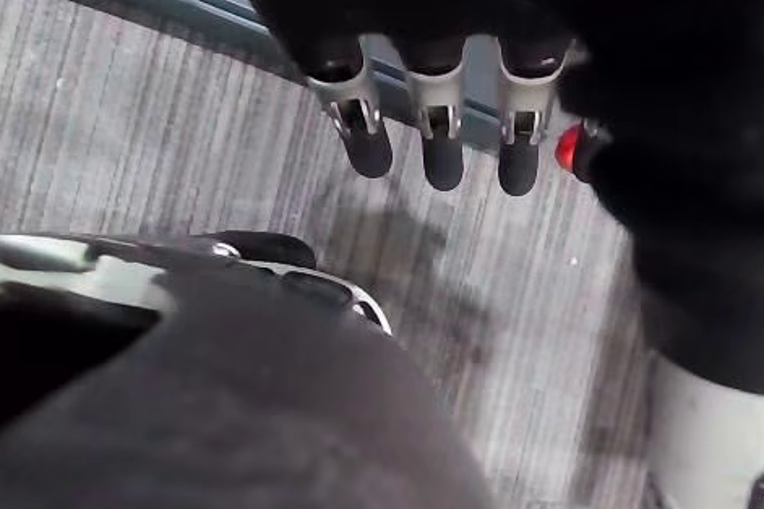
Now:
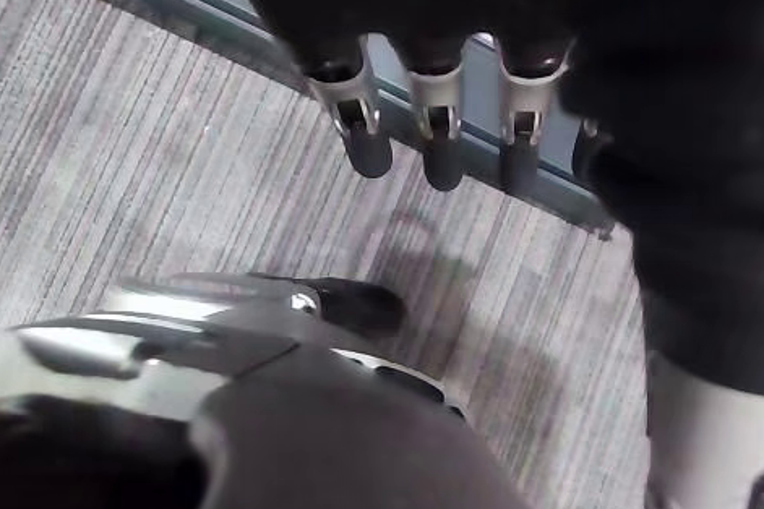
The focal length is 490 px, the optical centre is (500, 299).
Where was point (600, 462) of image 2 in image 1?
[532, 380]
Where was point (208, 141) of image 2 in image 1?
[64, 96]
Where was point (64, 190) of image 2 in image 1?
out of view
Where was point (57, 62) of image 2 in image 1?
out of view
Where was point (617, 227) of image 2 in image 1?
hidden
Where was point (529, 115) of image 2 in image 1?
on the gripper
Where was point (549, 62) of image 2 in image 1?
on the gripper
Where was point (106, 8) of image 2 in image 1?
out of view
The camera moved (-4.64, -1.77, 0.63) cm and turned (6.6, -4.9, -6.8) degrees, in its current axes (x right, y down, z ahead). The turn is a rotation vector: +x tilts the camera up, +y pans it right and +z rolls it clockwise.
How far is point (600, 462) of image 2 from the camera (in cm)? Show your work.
Match in image 1: (532, 380)
Lens distortion: small
Corrected for the turn = (532, 380) rotated by (-6.6, 4.9, 6.8) degrees = (562, 446)
Parallax in x = 562 − 600 = -38 px
Pixels from centre = 562 − 500 = 62 px
Depth = (focal length × move right − pixels from centre × move ahead) / parallax = (490 × (-4.64) − 62 × 0.63) / (-38) = (-2273.6 − 39.06) / (-38) = -2312.66 / (-38) = 60.9 cm
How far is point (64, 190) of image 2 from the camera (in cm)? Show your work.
Match in image 1: out of view, so can't triangulate
Depth ≈ 49.6 cm
